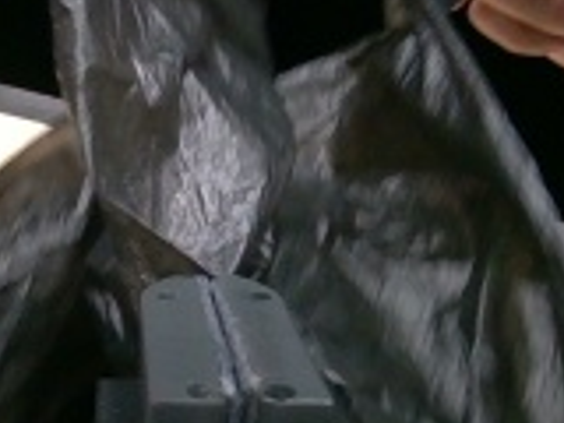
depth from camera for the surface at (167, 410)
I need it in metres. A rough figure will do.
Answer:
0.08
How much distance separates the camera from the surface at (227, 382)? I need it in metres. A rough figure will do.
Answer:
0.08
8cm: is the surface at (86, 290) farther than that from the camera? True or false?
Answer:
True.
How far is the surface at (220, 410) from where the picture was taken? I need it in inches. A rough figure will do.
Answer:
3
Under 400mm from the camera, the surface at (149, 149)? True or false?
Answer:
True.
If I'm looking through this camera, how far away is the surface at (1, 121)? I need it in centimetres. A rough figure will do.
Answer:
63
